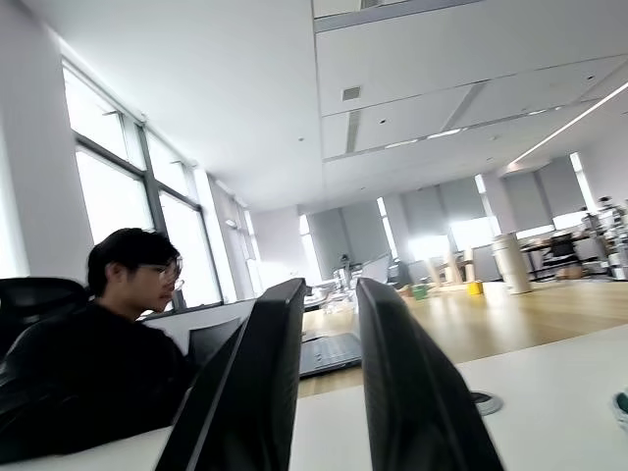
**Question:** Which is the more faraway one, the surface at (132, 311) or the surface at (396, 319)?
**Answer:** surface at (132, 311)

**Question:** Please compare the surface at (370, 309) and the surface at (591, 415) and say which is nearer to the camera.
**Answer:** surface at (370, 309)

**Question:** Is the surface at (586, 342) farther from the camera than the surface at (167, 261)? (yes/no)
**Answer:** no

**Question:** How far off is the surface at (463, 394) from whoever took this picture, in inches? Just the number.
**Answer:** 2.2

